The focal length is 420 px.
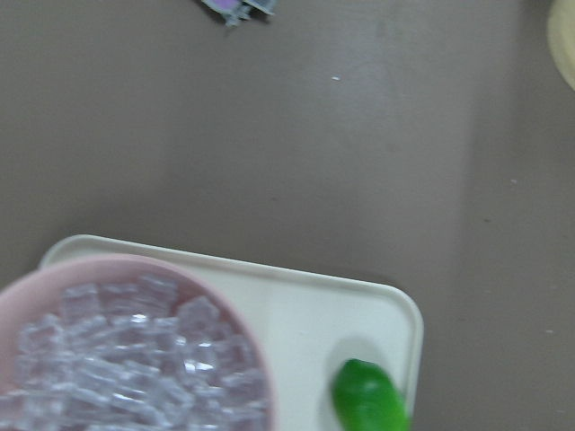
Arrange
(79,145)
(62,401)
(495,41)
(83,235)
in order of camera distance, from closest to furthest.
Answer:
(62,401), (83,235), (79,145), (495,41)

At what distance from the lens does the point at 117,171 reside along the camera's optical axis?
35.6 centimetres

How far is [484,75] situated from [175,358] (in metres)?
0.353

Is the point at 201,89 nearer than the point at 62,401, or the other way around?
the point at 62,401

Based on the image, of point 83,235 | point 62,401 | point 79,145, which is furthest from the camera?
point 79,145

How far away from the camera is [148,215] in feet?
1.154

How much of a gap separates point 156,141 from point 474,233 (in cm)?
28.6

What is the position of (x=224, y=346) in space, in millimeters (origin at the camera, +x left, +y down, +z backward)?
(42, 86, -272)

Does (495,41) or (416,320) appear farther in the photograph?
(495,41)

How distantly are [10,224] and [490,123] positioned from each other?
1.394 ft

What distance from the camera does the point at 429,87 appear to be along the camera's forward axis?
1.231 feet

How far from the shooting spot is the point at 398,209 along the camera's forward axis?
1.178 feet

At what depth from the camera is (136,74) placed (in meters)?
0.368

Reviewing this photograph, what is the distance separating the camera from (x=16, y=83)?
363 mm

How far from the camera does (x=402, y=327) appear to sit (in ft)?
1.125

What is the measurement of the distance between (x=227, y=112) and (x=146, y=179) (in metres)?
0.091

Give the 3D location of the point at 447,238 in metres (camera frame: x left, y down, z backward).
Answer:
(-0.137, 0.021, -0.357)

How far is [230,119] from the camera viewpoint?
0.366 metres

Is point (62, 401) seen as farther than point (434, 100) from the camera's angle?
No

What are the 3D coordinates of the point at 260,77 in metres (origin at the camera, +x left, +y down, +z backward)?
(0.025, -0.122, -0.372)

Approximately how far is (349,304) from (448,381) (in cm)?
10.2

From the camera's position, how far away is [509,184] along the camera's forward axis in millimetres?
365

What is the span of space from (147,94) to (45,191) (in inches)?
4.72
